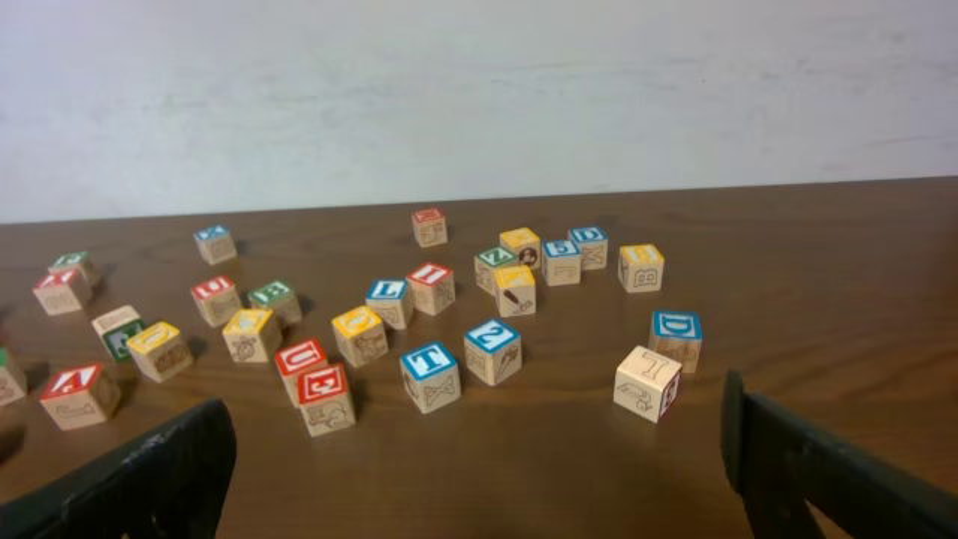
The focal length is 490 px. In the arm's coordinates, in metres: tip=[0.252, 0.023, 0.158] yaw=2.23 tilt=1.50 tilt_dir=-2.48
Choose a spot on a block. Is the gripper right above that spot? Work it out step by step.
Block: at (647, 373)
Where the gripper would land: below the picture
Offset right in the picture ≈ 0.093 m
Offset up in the picture ≈ 0.164 m
Picture right, in the arm's axes = (cos(yaw), sin(yaw)) = (cos(2.23), sin(2.23)) = (-0.612, 0.790)
Picture up, in the arm's axes = (-sin(yaw), cos(yaw)) = (-0.790, -0.612)
Move = offset right · picture right + offset up · picture up = 0.093 · (-0.612, 0.790) + 0.164 · (-0.790, -0.612) = (-0.186, -0.027) m
Target = tip + move = (0.252, 0.023) + (-0.186, -0.027) = (0.066, -0.004) m
Length of the move = √((-0.186)² + (-0.027)²) = 0.188 m
Lined up (within 0.02 m)? 0.188 ≥ 0.02, so no
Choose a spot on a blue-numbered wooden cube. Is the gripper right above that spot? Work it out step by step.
Blue-numbered wooden cube: at (677, 327)
Where the gripper would land: below the picture
Offset right in the picture ≈ 0.126 m
Offset up in the picture ≈ 0.207 m
Picture right, in the arm's axes = (cos(yaw), sin(yaw)) = (cos(2.23), sin(2.23)) = (-0.612, 0.790)
Picture up, in the arm's axes = (-sin(yaw), cos(yaw)) = (-0.790, -0.612)
Move = offset right · picture right + offset up · picture up = 0.126 · (-0.612, 0.790) + 0.207 · (-0.790, -0.612) = (-0.241, -0.027) m
Target = tip + move = (0.252, 0.023) + (-0.241, -0.027) = (0.011, -0.004) m
Length of the move = √((-0.241)² + (-0.027)²) = 0.243 m
Lined up (within 0.02 m)? 0.243 ≥ 0.02, so no
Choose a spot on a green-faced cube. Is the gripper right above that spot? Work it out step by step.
Green-faced cube: at (497, 259)
Where the gripper would land: below the picture
Offset right in the picture ≈ 0.007 m
Offset up in the picture ≈ 0.314 m
Picture right, in the arm's axes = (cos(yaw), sin(yaw)) = (cos(2.23), sin(2.23)) = (-0.612, 0.790)
Picture up, in the arm's axes = (-sin(yaw), cos(yaw)) = (-0.790, -0.612)
Move = offset right · picture right + offset up · picture up = 0.007 · (-0.612, 0.790) + 0.314 · (-0.790, -0.612) = (-0.252, -0.187) m
Target = tip + move = (0.252, 0.023) + (-0.252, -0.187) = (0.000, -0.164) m
Length of the move = √((-0.252)² + (-0.187)²) = 0.314 m
Lined up (within 0.02 m)? 0.314 ≥ 0.02, so no
